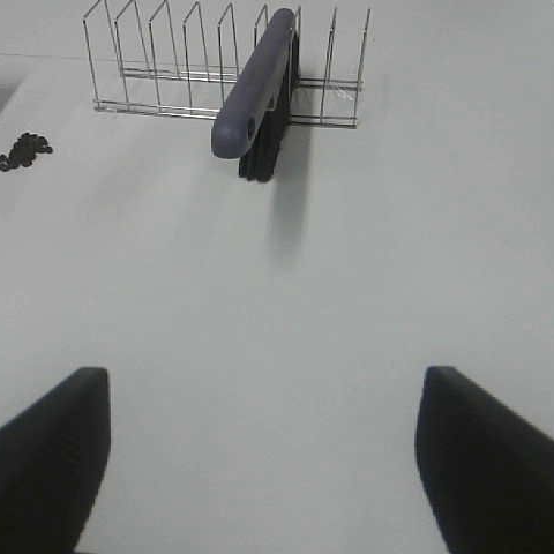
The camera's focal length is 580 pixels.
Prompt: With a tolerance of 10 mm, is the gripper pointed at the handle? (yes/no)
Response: No.

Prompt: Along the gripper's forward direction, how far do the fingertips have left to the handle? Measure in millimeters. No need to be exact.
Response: 364

